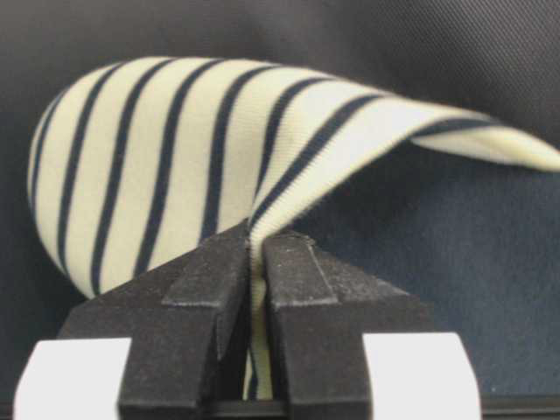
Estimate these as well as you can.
Which one's nearer, the spot at [322, 17] or the spot at [108, 34]?
a) the spot at [322, 17]
b) the spot at [108, 34]
a) the spot at [322, 17]
In this image, which is closer: the spot at [100, 61] or the spot at [315, 31]?
a) the spot at [100, 61]
b) the spot at [315, 31]
b) the spot at [315, 31]
Looking at this photo, what's the depth of the spot at [344, 23]?
a) 30 centimetres
b) 20 centimetres
c) 13 centimetres
d) 47 centimetres
b) 20 centimetres
What's the as-the-crow-flies distance from the spot at [108, 34] to the spot at [383, 62]?
a) 12 centimetres
b) 25 centimetres
a) 12 centimetres
